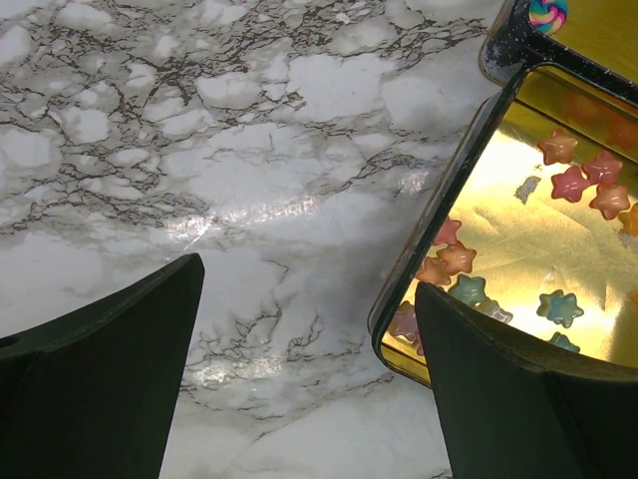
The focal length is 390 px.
Question: Checking: how far is pixel [437, 166] from my camera right now? Report lengths in meters.
Answer: roughly 0.241 m

Question: Verify: pixel [515, 342] has smaller depth from the camera than the tin at pixel [399, 289]. True or false?
Answer: true

Question: Estimate how far from the lens pixel [255, 400] is. Report lengths in meters.
Answer: roughly 0.252 m

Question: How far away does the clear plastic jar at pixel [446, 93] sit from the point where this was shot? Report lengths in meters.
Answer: can't see any clear plastic jar

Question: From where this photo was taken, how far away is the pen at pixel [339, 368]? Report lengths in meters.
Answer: pen not found

